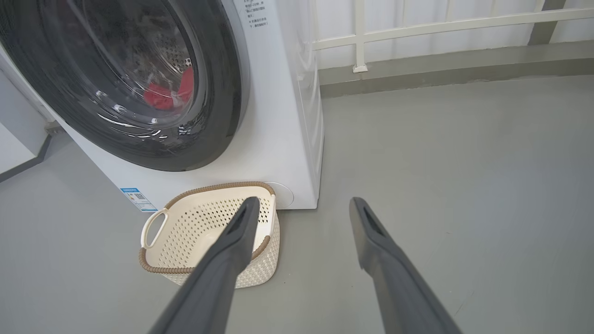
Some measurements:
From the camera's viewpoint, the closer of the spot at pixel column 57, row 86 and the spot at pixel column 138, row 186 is the spot at pixel column 57, row 86.
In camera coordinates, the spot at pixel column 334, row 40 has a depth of 1.071 meters.
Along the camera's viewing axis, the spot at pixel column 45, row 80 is 0.429 meters out.
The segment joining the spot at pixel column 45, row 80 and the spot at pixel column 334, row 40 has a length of 1.028 meters.
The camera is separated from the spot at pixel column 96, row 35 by 0.470 meters.
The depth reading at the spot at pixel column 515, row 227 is 0.475 meters.
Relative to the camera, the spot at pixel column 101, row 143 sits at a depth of 0.494 meters.
